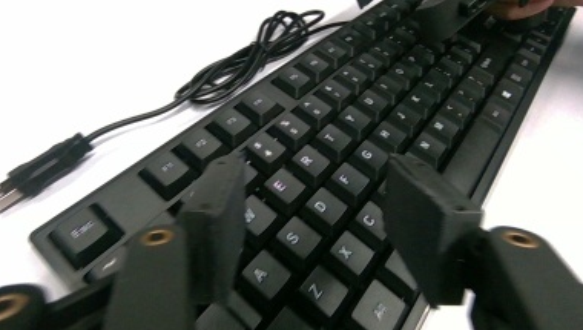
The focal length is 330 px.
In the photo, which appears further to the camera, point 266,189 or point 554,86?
point 554,86

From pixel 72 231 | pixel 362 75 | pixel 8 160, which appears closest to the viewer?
pixel 72 231

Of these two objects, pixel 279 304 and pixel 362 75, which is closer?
pixel 279 304

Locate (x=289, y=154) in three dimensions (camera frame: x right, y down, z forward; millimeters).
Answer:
(-1, -5, 156)

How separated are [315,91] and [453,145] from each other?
80 mm

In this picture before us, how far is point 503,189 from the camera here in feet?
0.60

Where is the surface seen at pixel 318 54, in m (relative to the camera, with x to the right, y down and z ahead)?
(0.016, -0.068, 0.202)

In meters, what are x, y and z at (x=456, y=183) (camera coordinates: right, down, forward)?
(0.079, 0.009, 0.160)

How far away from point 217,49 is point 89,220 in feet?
0.48

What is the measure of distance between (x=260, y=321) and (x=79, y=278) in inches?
2.50

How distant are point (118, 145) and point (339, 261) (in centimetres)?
12.3

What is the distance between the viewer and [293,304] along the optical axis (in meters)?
0.12

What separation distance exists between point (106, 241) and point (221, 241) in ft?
0.24

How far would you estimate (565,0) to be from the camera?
0.26m

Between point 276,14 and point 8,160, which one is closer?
point 8,160

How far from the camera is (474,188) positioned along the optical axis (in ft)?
0.54

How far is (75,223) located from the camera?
4.70 inches

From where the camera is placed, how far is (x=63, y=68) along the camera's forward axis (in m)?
0.19

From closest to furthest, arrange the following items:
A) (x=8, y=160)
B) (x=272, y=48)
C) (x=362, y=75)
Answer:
(x=8, y=160) < (x=362, y=75) < (x=272, y=48)

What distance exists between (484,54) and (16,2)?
1.088ft

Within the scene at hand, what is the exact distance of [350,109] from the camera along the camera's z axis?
0.576 ft

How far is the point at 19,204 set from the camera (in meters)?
0.14

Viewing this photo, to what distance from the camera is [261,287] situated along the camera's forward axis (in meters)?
0.12
